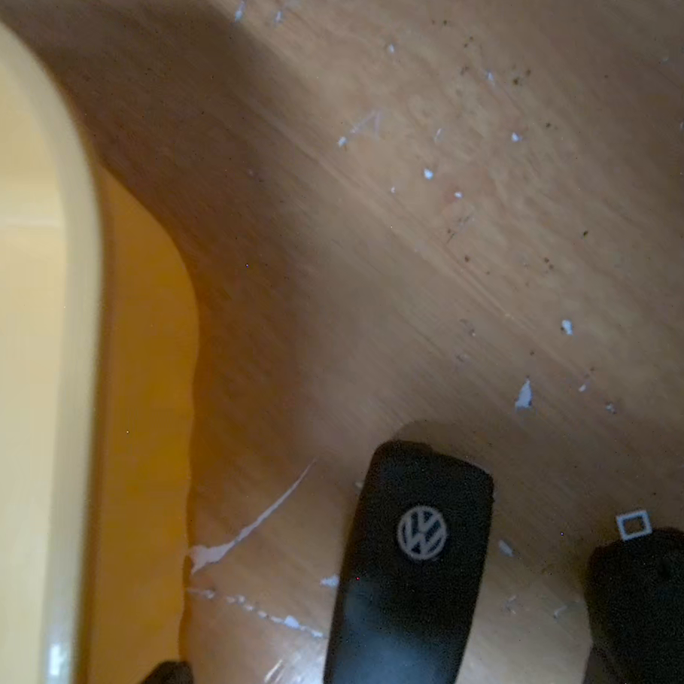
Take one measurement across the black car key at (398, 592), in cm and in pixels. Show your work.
True size ≈ 3.4 cm
Edge pixels: (338, 579), (475, 610)
Apparent size = √((475 - 338)² + (610 - 579)²) = 140 px
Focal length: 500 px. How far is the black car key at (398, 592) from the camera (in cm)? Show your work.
Distance = focal length · true size / apparent size = 500 · 3.4 / 140 = 12.1 cm
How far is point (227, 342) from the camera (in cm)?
14.3
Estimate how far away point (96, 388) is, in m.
0.081
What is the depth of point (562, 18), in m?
0.140
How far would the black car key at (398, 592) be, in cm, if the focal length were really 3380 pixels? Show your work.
Distance = focal length · true size / apparent size = 3380 · 3.4 / 140 = 82.1 cm
